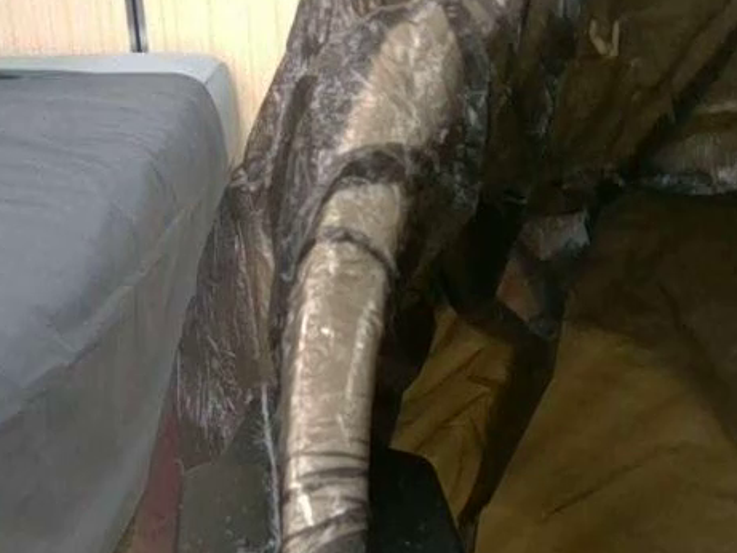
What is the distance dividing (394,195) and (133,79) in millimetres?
835

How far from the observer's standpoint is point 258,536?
0.113 metres

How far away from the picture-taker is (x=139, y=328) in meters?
0.653

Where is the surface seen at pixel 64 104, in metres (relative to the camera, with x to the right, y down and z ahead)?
(-0.329, -0.141, 0.824)

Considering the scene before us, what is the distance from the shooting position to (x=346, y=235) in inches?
4.47

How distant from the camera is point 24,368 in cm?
48.5

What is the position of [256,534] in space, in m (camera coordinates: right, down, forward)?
(-0.017, 0.029, 0.113)

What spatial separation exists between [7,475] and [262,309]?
15.49 inches

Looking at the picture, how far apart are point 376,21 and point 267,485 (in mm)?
57

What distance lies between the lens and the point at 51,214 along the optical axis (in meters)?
0.613

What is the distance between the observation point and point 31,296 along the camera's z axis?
0.524m

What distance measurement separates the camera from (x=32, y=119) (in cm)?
79.8

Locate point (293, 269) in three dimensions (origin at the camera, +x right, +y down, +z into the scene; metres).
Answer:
(-0.012, -0.001, 0.119)

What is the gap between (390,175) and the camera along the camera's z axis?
0.385 ft

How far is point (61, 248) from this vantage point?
579 mm

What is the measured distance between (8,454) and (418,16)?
418 millimetres
